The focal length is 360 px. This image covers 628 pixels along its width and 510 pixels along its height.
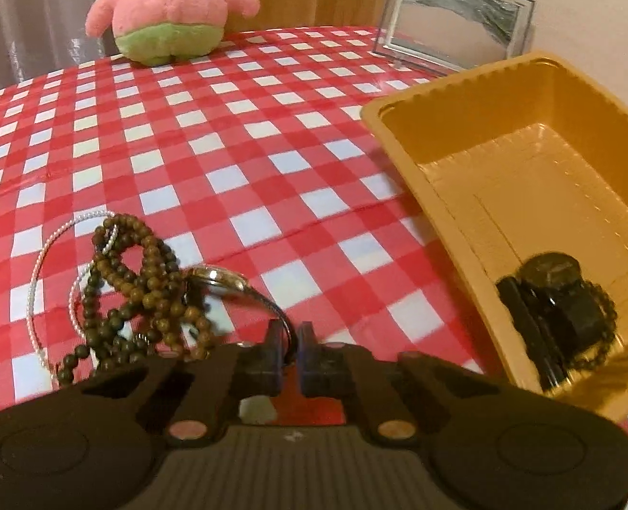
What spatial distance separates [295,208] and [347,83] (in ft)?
0.81

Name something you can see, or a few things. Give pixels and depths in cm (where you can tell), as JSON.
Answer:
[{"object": "orange tray", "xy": [470, 207], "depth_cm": 25.7}, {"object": "pink star plush", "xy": [168, 1], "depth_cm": 32.6}, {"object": "silver watch", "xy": [222, 276], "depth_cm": 19.3}, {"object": "black watch", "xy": [556, 301], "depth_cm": 16.9}, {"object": "thin pearl necklace", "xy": [41, 256]}]

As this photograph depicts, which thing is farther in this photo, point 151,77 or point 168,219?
point 151,77

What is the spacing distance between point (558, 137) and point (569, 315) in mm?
201

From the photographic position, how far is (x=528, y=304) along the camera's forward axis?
187 millimetres

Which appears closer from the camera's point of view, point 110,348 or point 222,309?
point 110,348

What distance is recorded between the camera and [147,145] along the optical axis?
28.4 cm

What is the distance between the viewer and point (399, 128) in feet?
0.87

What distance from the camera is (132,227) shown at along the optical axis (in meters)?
0.20

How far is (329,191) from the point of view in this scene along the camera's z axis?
0.27 m

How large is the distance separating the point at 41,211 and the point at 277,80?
30.1 cm

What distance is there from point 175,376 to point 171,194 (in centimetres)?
19.5

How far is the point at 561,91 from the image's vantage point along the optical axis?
0.24 metres

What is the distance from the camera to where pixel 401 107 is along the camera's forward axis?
0.844 feet

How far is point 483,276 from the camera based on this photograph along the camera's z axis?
161 mm

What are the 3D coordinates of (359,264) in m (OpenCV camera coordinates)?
(0.028, 0.006, 0.223)

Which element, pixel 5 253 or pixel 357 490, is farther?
pixel 5 253

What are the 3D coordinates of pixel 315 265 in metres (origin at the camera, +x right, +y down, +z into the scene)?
(0.001, 0.007, 0.219)
